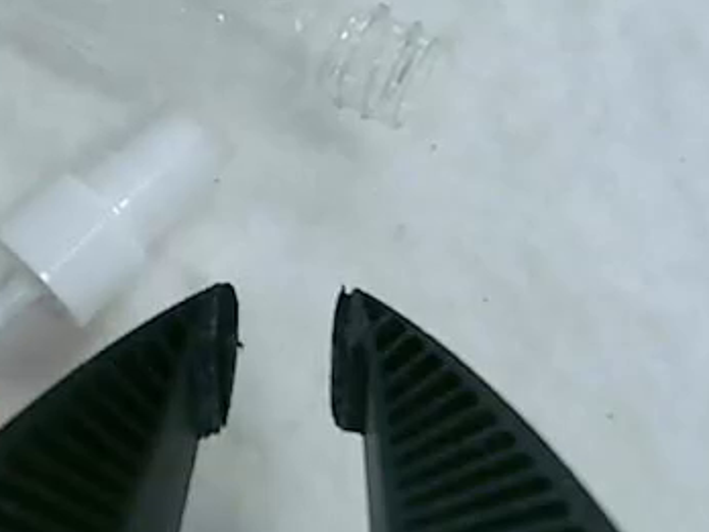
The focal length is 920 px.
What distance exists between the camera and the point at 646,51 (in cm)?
19.5

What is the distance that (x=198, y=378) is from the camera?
0.404ft

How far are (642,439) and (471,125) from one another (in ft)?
0.223

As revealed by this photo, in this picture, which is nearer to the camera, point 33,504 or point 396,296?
point 33,504

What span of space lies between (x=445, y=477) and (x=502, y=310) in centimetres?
7.3

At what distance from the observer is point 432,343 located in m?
0.127

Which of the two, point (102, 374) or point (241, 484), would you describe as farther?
point (241, 484)

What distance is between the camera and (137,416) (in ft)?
0.359

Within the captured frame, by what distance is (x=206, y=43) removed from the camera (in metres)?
0.193

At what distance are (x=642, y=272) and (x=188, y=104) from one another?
0.312 ft

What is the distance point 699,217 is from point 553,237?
2.8cm

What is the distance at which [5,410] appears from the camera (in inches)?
6.36

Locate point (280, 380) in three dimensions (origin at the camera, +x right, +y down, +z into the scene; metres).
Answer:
(-0.013, 0.020, 0.165)

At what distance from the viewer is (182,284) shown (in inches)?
6.75

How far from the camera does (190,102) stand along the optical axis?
18.8 cm

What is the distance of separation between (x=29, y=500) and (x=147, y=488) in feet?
0.041

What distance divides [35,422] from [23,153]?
0.093 meters

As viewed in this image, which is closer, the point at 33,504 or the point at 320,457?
the point at 33,504

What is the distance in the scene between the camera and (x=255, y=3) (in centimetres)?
19.7

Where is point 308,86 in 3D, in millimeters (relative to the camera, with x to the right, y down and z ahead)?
(-10, -37, 190)

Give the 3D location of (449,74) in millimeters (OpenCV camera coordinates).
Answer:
(20, -40, 192)
